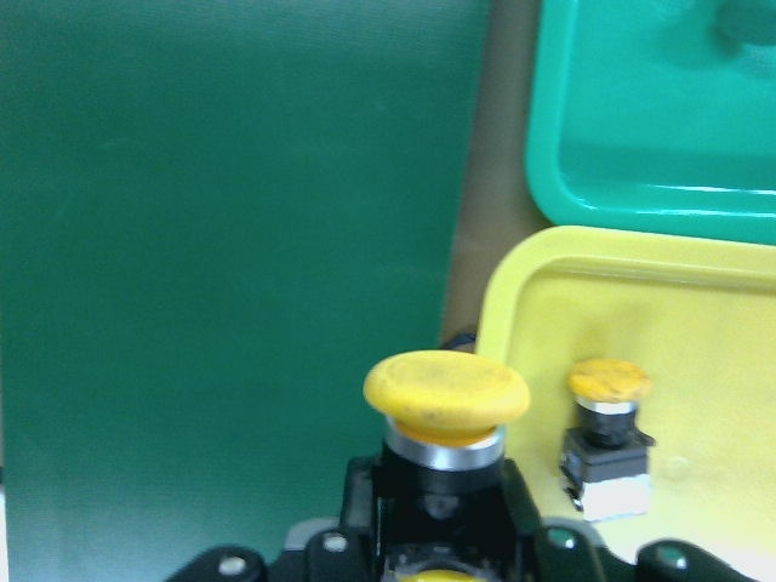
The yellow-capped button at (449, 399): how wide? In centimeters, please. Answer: It measures about 4.1 cm.
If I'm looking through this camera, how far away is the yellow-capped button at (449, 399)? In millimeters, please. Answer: That's 134 mm.
